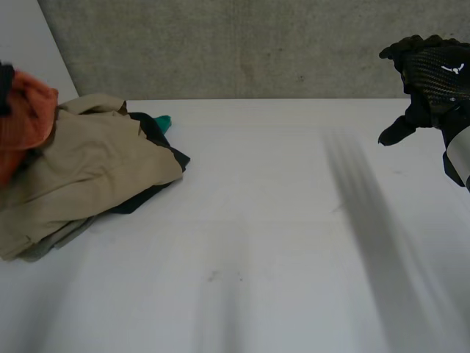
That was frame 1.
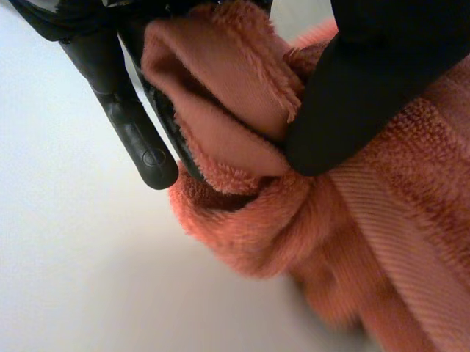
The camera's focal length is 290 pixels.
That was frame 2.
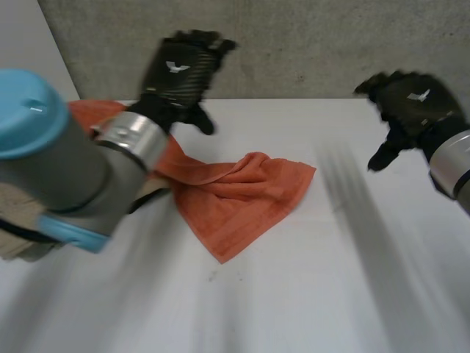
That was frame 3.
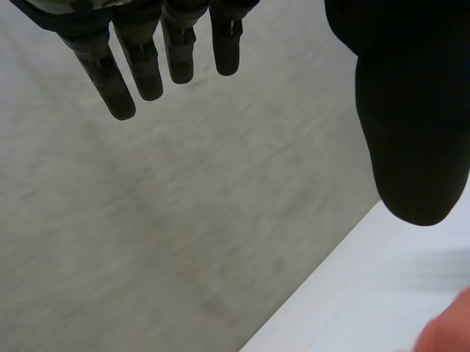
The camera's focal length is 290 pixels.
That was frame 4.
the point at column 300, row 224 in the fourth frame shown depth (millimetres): 750
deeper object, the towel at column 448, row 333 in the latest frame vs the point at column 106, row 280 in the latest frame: point at column 106, row 280 in the latest frame
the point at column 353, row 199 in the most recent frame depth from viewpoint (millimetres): 851
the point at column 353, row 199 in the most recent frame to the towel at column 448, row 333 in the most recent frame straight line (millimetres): 625
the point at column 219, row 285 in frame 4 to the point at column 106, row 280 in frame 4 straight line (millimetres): 225
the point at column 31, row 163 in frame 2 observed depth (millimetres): 486
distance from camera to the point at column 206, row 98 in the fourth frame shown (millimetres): 747
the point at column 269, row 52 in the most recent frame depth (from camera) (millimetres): 888
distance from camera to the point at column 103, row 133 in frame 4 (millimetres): 615
